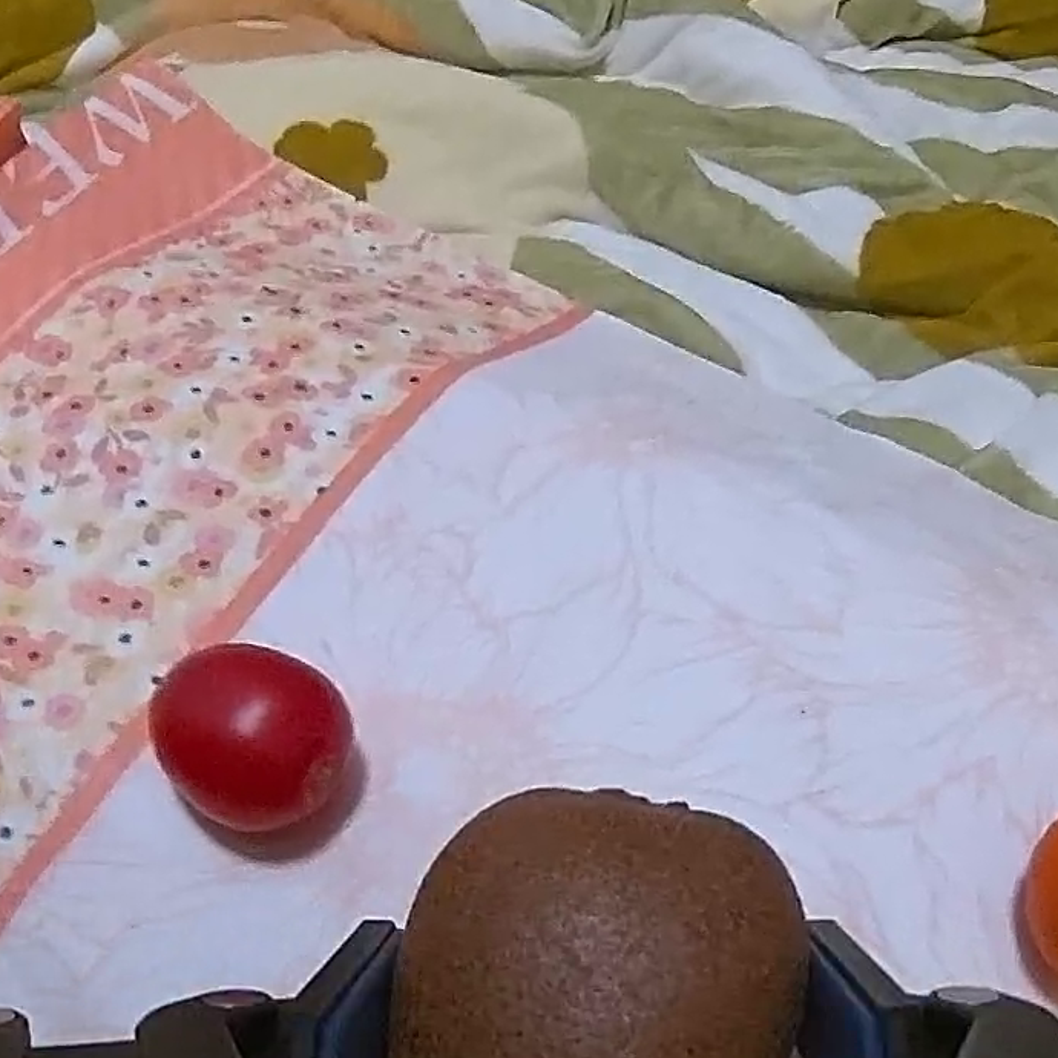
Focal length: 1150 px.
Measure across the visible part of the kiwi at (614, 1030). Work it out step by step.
True span ≈ 4.6 cm
Edges: (393, 1000), (789, 1055)
Apparent span = √((789 - 393)² + (1055 - 1000)²) = 400 px
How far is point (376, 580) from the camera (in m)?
0.22
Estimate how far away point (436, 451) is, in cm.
23.9
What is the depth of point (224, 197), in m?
0.32
